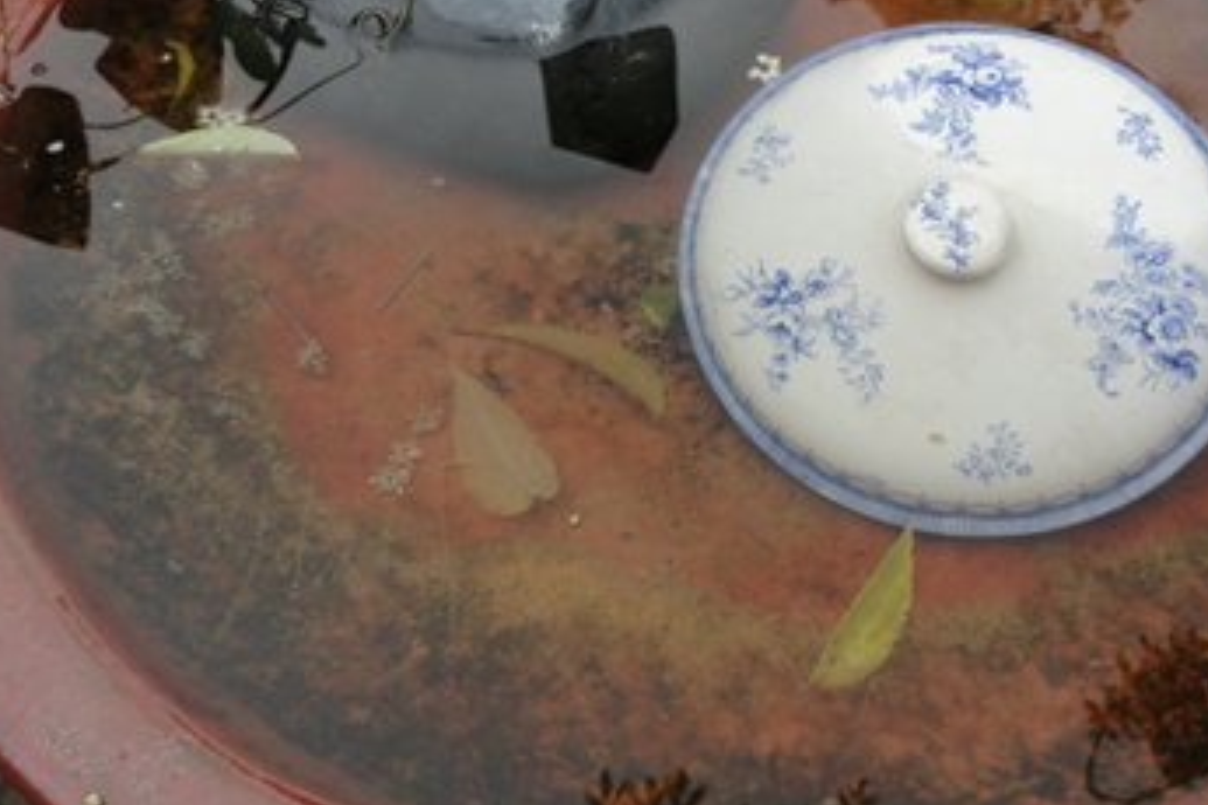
1. Which is further off, the point at column 421, row 85 or the ceramic lid located at column 971, row 278?
the point at column 421, row 85
2. Camera distance of the point at column 964, row 512?
~76.1 centimetres
3. What's the depth to the floating leaf located at column 596, row 358?
~82.3 centimetres
4. So how far is the floating leaf located at column 596, row 358 from the ceramic lid located at column 971, row 278?
~15.8 centimetres
5. Report the depth value at the point at column 138, row 407.
~79.8 centimetres
